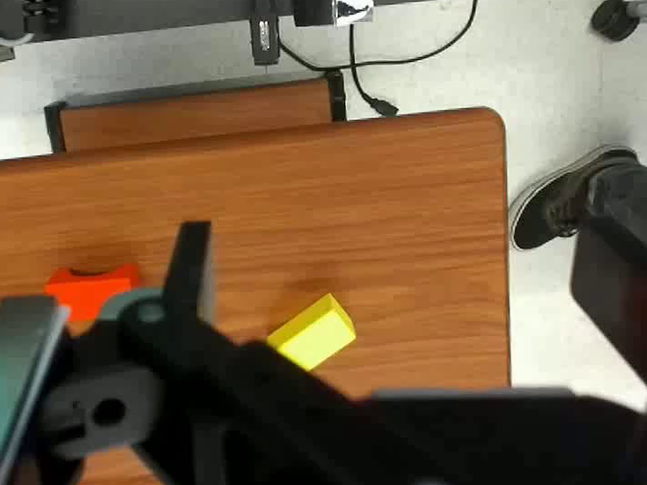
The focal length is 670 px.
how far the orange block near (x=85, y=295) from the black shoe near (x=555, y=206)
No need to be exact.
97 cm
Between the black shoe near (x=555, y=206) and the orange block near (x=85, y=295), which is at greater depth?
the black shoe
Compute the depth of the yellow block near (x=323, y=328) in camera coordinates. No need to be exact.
48 cm
